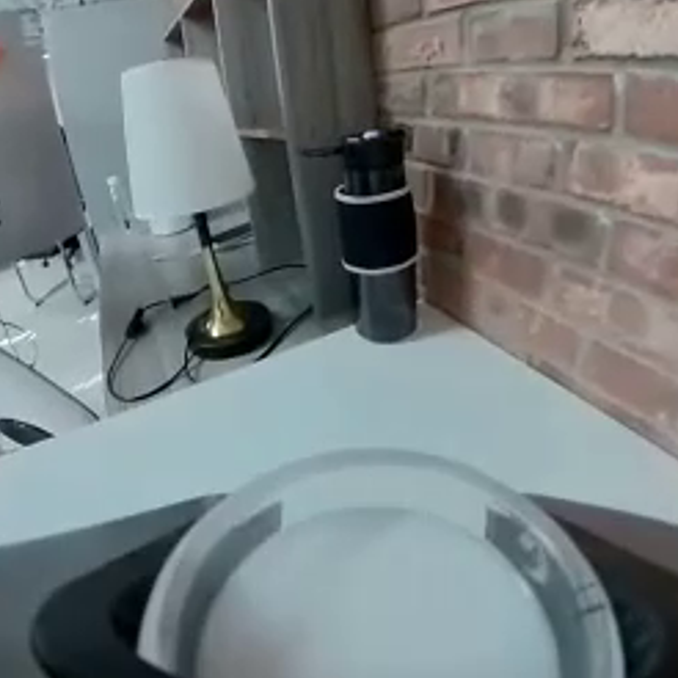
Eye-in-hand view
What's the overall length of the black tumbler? 0.248 m
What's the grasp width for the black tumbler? 0.080 m
